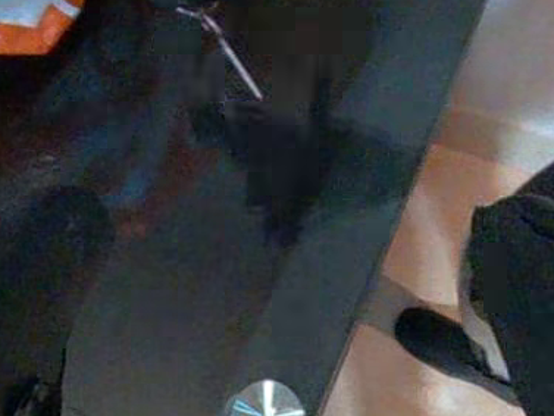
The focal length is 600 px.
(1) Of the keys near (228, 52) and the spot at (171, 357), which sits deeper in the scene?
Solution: The keys near (228, 52).
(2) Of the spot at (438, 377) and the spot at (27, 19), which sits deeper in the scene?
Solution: The spot at (438, 377).
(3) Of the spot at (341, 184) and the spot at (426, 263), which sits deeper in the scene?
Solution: The spot at (426, 263).
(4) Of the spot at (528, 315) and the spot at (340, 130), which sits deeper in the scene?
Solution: The spot at (340, 130).
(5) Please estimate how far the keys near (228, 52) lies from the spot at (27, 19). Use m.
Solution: 0.105 m.
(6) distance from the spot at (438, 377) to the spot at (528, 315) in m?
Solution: 0.737 m.
